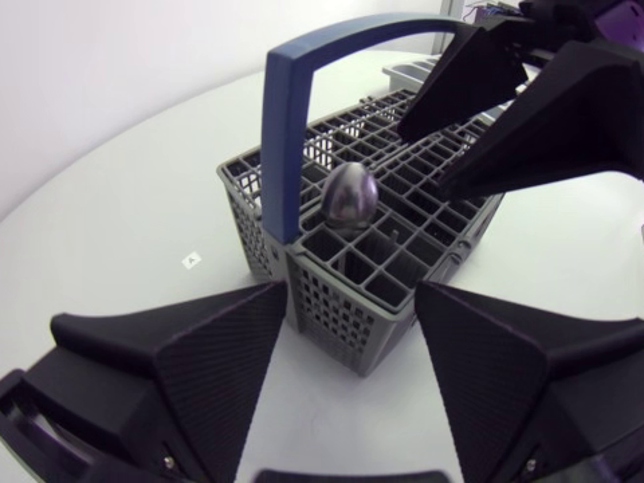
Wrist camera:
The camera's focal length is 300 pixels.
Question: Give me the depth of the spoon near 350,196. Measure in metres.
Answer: ~0.145 m

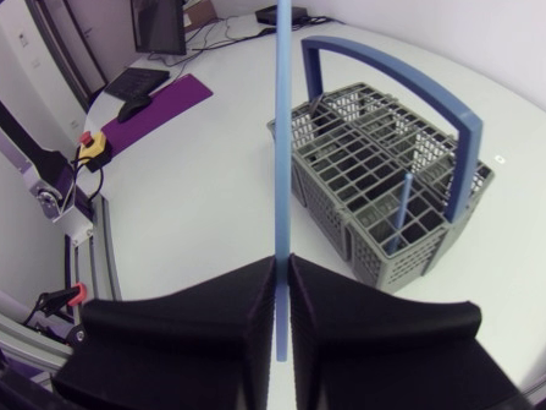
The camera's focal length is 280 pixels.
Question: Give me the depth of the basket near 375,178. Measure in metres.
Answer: ~0.231 m

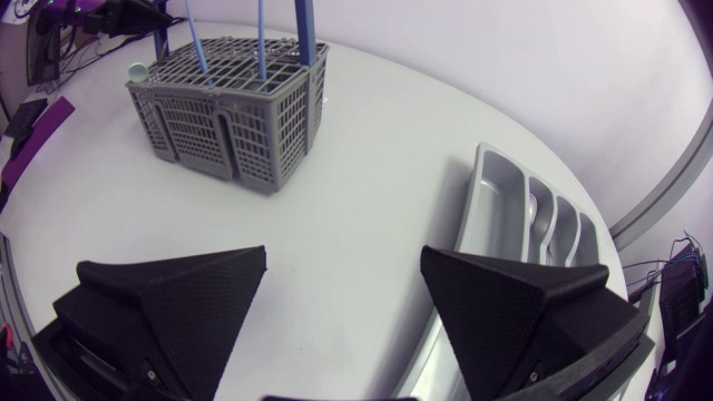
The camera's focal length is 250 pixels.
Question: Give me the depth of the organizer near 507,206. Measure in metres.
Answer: ~0.314 m

